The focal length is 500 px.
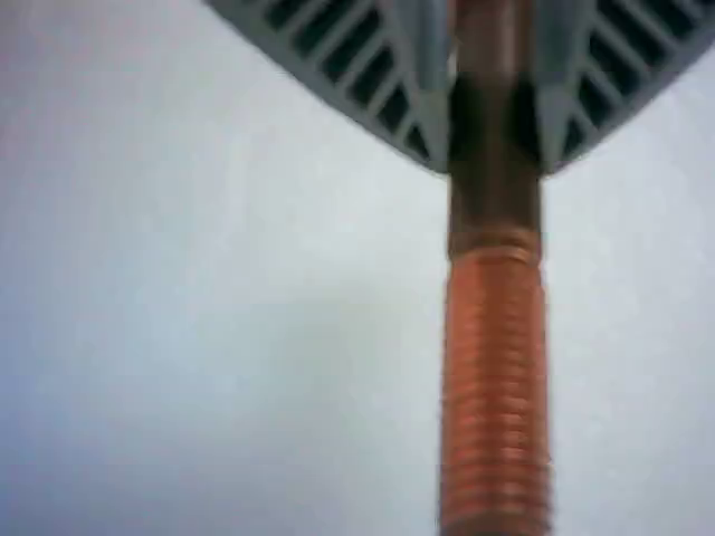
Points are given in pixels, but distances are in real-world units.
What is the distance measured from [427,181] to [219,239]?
3.18 inches

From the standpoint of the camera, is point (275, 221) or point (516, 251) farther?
point (275, 221)

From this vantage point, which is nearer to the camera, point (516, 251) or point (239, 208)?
point (516, 251)

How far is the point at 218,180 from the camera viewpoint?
0.596 ft

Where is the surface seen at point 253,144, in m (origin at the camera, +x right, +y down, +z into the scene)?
(-0.036, -0.043, 0.176)

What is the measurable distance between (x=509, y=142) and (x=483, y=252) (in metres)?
0.017

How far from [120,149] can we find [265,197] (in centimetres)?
5.3

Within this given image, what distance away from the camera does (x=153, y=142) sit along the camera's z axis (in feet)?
0.580

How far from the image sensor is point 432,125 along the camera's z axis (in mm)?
72

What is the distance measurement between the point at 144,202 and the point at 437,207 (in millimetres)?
107

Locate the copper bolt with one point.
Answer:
[492, 336]

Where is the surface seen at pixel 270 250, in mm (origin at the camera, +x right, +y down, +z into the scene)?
(-33, -7, 193)

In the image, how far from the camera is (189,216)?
18.8cm

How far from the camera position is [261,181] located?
0.594ft

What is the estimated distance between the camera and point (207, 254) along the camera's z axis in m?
0.195

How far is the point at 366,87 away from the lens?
2.73 inches

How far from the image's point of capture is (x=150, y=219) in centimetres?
18.9
